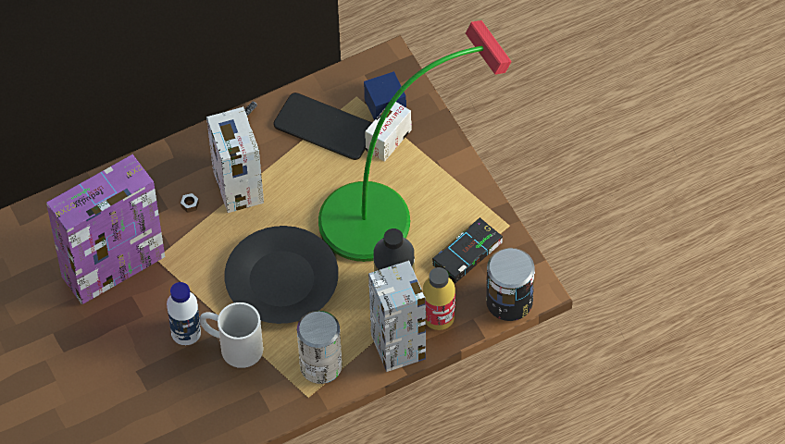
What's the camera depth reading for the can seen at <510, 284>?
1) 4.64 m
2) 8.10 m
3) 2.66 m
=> 1) 4.64 m
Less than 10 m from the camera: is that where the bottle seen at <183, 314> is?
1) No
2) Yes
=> 2) Yes
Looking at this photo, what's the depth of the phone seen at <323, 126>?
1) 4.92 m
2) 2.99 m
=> 1) 4.92 m
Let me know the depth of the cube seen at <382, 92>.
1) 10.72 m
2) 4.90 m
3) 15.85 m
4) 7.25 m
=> 2) 4.90 m
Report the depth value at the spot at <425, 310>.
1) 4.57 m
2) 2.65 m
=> 1) 4.57 m
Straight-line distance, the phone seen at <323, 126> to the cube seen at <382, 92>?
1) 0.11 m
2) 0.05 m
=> 1) 0.11 m
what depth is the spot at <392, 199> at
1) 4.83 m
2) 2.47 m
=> 1) 4.83 m
